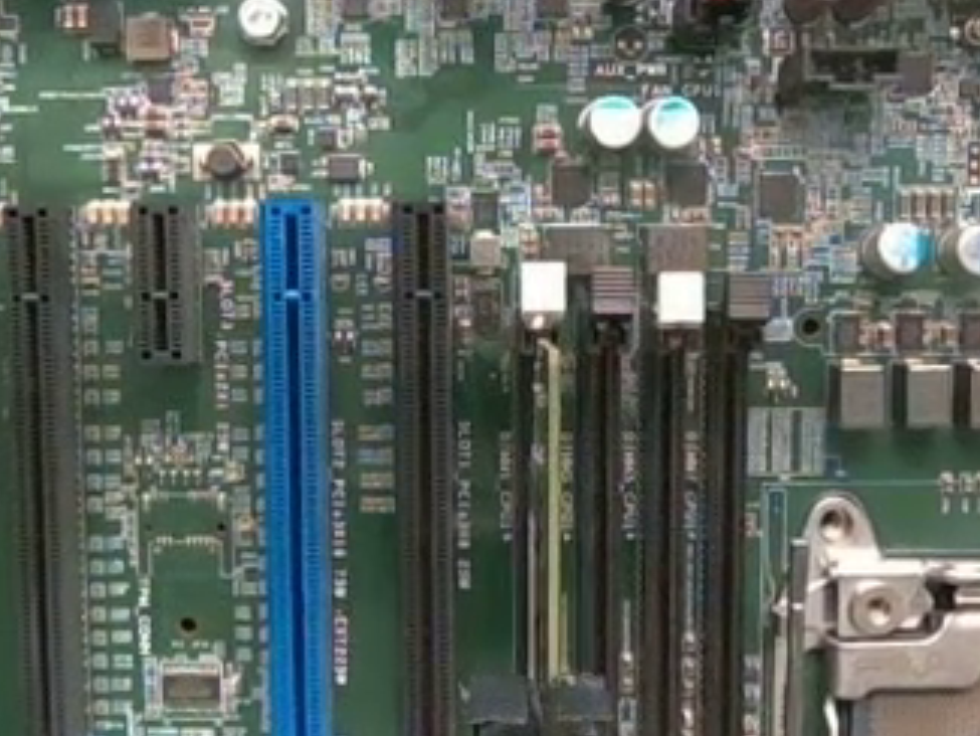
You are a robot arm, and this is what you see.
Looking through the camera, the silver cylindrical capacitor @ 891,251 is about 18.8 centimeters away.
